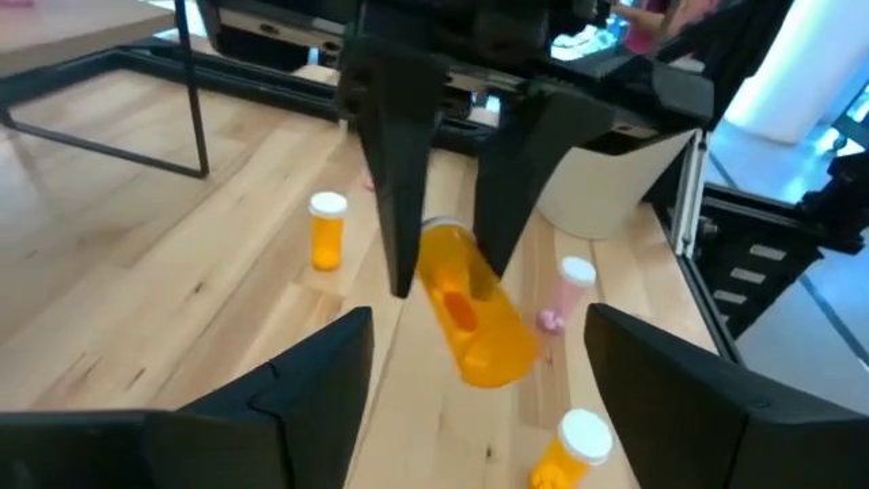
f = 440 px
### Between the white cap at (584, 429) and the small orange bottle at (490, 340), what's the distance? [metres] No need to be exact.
About 0.13 metres

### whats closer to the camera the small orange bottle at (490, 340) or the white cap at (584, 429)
The small orange bottle

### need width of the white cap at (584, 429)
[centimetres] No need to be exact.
About 3 centimetres

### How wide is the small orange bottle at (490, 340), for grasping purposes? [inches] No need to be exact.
About 1 inch

